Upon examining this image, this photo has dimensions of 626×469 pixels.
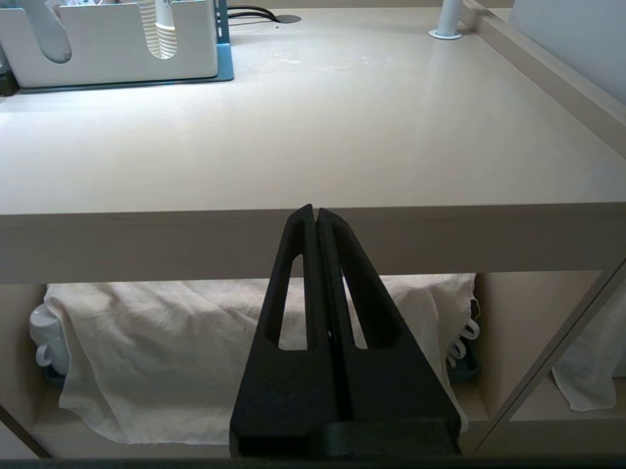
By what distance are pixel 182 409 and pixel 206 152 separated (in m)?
0.498

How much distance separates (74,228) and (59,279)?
86 mm

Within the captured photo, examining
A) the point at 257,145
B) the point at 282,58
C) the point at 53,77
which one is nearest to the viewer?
the point at 257,145

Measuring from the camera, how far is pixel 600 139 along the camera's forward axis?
1.671 ft

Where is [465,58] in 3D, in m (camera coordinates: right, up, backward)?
(0.238, 0.279, -0.701)

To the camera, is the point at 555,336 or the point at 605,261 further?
the point at 555,336

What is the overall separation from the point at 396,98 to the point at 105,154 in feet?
1.206

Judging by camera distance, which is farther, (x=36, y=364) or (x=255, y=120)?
(x=36, y=364)

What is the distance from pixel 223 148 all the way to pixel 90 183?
13.9 cm

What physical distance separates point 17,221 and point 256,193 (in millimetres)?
220

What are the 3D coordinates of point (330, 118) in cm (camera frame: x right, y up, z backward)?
(2.0, 14.0, -52.5)

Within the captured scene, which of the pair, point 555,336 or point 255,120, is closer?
point 255,120

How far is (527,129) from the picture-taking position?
1.717 feet

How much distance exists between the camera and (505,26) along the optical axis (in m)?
0.747

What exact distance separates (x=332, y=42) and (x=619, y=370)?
79.0 cm

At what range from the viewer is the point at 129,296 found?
69.8cm

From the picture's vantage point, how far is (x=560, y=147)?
0.493m

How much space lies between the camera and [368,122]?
0.522 meters

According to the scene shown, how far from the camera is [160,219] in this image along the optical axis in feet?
1.251

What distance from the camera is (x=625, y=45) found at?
531 millimetres

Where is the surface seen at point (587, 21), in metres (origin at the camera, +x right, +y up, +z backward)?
(0.354, 0.277, -0.589)

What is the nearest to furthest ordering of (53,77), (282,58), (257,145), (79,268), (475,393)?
(79,268) < (257,145) < (53,77) < (282,58) < (475,393)

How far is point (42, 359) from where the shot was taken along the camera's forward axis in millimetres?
657
